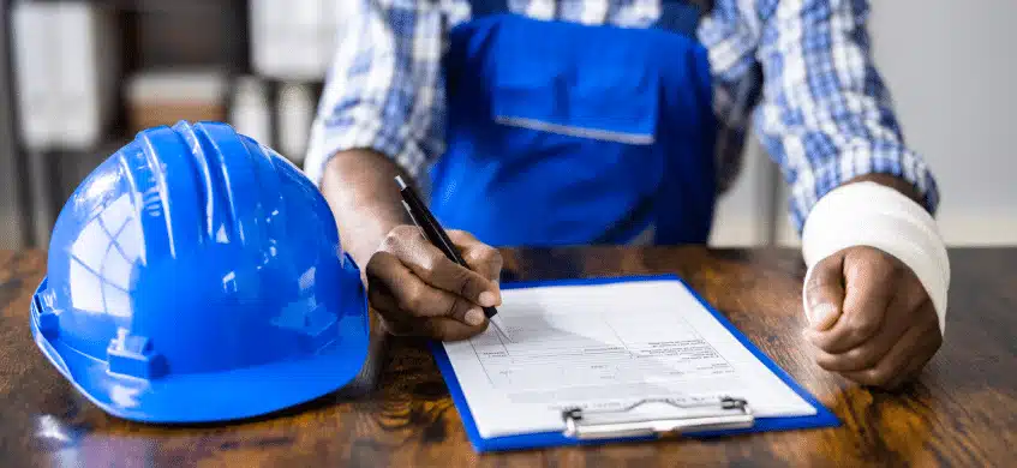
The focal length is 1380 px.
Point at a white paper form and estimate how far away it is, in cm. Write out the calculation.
Position in the image: (605, 355)
Opposite edges: (450, 359), (807, 402)
Size in the image = sqrt((807 - 450)^2 + (402 - 359)^2) = 360 px
Actual size ≈ 23.2 cm
Depth = focal length * actual size / size in the image = 1380 * 23.2 / 360 = 88.9 cm
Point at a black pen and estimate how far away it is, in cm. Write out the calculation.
Position in the image: (436, 235)
Opposite edges: (395, 177), (510, 340)
Size in the image = sqrt((510 - 395)^2 + (340 - 177)^2) = 199 px
Actual size ≈ 13.7 cm
Depth = focal length * actual size / size in the image = 1380 * 13.7 / 199 = 95.0 cm
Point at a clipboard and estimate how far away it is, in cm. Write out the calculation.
Position in the image: (642, 429)
Opposite edges: (452, 396), (833, 414)
Size in the image = sqrt((833 - 452)^2 + (414 - 396)^2) = 381 px
Actual size ≈ 21.8 cm
Depth = focal length * actual size / size in the image = 1380 * 21.8 / 381 = 79.0 cm
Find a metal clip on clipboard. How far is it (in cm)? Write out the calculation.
Position in the image: (658, 426)
Opposite edges: (567, 426), (752, 414)
Size in the image = sqrt((752 - 567)^2 + (426 - 414)^2) = 185 px
Actual size ≈ 10.6 cm
Depth = focal length * actual size / size in the image = 1380 * 10.6 / 185 = 79.1 cm
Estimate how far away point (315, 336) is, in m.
0.860
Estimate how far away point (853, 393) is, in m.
0.853
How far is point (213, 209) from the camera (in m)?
0.813
